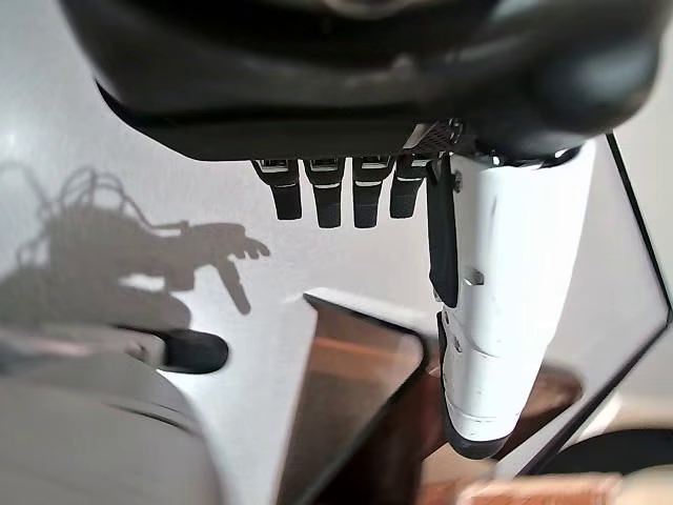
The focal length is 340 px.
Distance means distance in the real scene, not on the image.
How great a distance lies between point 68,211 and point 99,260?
0.270ft

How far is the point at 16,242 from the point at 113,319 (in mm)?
163

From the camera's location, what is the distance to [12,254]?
0.47 m

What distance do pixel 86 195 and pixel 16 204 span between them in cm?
8.3

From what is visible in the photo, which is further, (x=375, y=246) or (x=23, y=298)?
(x=375, y=246)

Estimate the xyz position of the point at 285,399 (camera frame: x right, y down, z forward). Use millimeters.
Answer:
(-107, 268, 595)

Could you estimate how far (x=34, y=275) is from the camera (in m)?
0.47

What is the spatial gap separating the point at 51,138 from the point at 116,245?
0.597 ft

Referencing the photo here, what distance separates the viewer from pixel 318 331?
0.64 m

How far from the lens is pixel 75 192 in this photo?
20.02 inches

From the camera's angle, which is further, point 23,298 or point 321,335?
point 321,335

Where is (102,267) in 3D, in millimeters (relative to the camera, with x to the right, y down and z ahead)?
(-365, 33, 510)

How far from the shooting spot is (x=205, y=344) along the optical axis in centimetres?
51.8

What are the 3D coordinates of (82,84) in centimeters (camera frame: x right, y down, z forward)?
(-41.1, -25.1, 52.9)

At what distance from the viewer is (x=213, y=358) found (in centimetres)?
52.5

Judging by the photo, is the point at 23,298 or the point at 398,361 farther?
the point at 398,361

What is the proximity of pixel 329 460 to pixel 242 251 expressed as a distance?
407 mm

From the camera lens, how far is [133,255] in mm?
528

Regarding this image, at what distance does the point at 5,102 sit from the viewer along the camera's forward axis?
1.596ft

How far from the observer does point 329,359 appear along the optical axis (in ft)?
2.10

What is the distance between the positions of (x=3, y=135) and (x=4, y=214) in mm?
115
